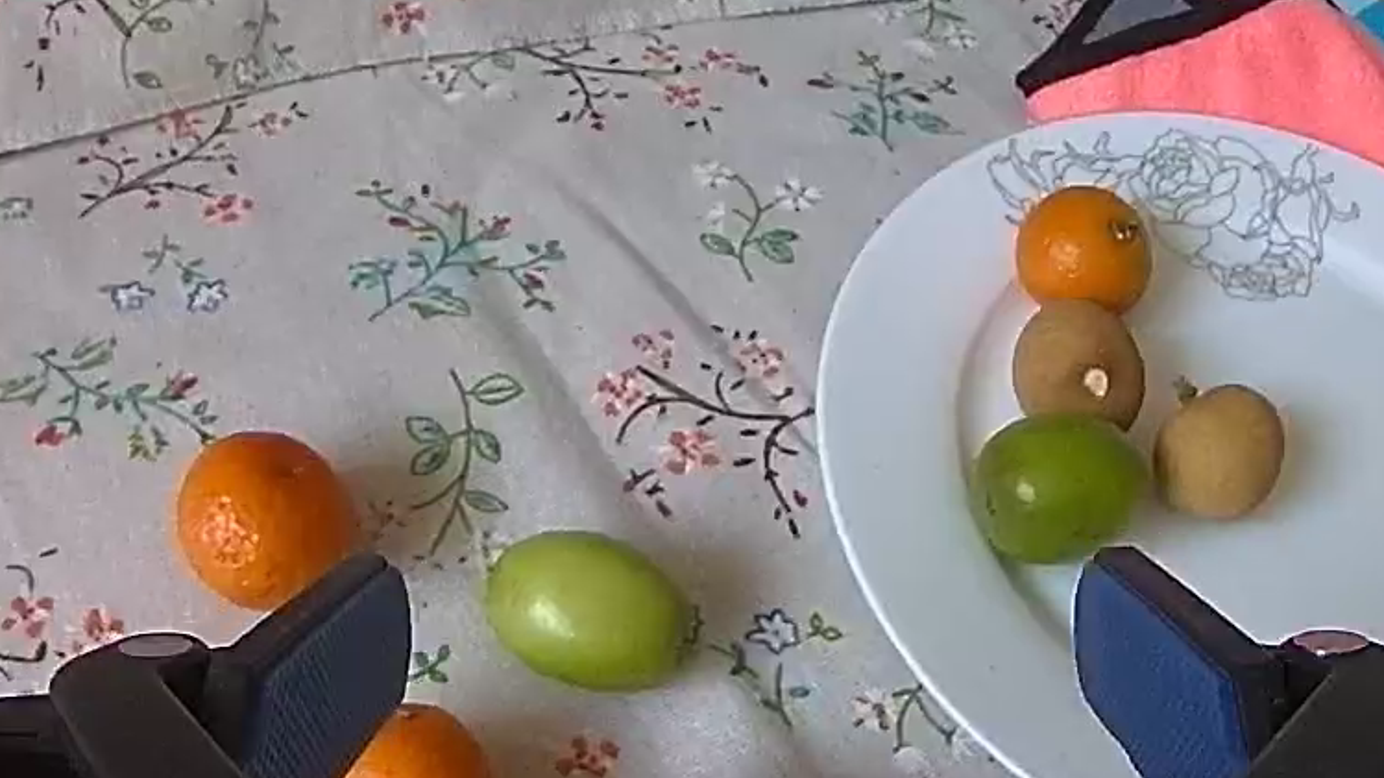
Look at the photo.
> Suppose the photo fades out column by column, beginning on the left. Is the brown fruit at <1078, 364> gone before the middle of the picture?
no
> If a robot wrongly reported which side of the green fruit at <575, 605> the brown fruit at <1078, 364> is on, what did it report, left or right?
left
